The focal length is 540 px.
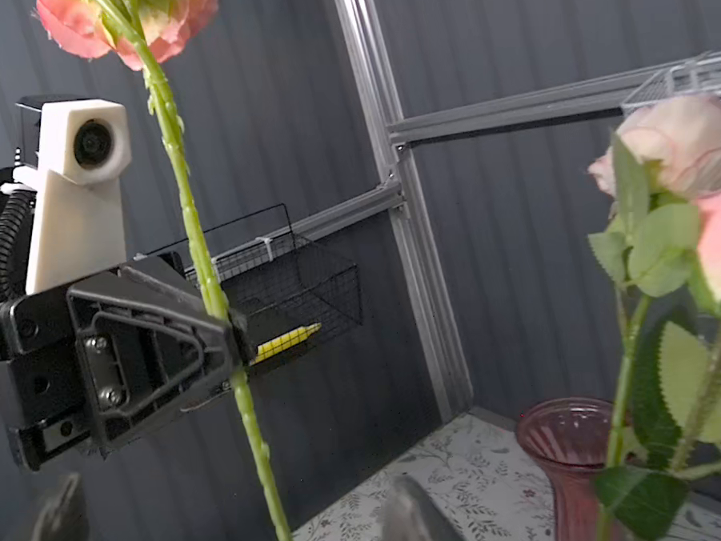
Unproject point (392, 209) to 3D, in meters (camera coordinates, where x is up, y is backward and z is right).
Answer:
(0.101, -0.960, 0.048)

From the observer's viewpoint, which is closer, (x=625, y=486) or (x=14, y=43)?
(x=625, y=486)

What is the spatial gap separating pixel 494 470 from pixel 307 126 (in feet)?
1.78

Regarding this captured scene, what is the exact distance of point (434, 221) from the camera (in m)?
0.96

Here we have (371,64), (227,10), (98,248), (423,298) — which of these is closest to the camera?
(98,248)

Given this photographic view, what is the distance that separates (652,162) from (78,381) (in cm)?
31.7

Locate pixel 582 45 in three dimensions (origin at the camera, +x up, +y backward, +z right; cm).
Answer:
(24.3, -66.2, 24.5)

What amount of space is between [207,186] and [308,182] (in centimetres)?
17.4

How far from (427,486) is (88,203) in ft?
2.43

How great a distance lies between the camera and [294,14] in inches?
32.13

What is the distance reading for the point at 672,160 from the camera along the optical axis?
1.097ft

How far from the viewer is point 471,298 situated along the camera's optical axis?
3.177 ft

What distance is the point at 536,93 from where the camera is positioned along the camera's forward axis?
0.71 meters

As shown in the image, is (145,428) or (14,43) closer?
(145,428)

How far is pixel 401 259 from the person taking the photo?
0.99 m

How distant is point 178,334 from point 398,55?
2.524ft

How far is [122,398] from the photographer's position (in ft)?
0.70

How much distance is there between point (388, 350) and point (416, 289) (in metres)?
0.11

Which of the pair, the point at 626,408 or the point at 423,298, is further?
the point at 423,298

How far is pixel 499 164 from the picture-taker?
0.81m

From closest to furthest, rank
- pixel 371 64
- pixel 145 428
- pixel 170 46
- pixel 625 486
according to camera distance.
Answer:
pixel 170 46 → pixel 145 428 → pixel 625 486 → pixel 371 64

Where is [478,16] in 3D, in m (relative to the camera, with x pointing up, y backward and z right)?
(0.319, -0.741, 0.153)

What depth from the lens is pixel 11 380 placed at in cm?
19.4
